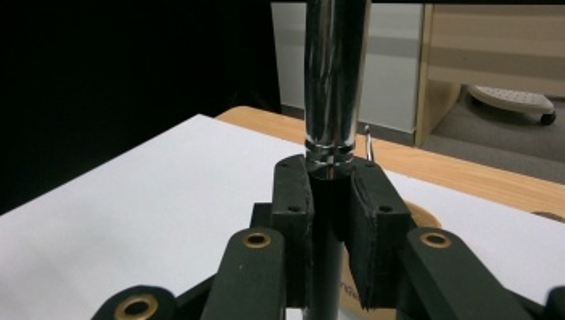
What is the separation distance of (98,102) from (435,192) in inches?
43.59

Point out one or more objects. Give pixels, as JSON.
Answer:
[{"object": "shiny metal ferrule", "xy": [335, 74]}]

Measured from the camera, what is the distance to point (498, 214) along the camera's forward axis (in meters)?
0.35

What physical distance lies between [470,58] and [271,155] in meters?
1.13

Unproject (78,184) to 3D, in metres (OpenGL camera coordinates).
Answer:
(-0.287, -0.034, -0.499)

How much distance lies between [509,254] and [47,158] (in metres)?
1.20

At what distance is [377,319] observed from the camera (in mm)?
256

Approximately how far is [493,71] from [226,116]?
109.3cm

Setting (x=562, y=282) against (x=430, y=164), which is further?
(x=430, y=164)

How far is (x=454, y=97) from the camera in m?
1.84

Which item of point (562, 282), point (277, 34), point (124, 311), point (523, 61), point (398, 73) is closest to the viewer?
point (124, 311)

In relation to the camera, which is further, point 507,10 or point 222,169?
point 507,10

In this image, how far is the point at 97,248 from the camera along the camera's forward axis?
15.06 inches

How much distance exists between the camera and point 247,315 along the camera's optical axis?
5.0cm

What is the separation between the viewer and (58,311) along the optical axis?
319mm

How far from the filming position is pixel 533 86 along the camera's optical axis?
3.973ft

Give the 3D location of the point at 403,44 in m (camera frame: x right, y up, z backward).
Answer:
(0.481, 0.461, -1.374)

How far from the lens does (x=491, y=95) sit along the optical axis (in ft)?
5.47
